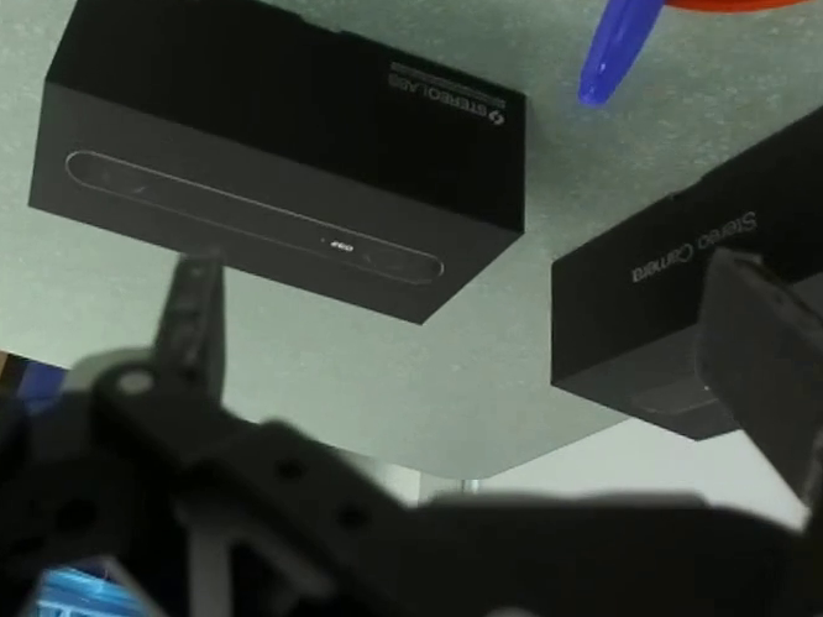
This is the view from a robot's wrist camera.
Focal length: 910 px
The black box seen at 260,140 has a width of 12.0 cm.
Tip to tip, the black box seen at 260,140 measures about 20.1 cm.
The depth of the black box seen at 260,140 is 35.9 cm.
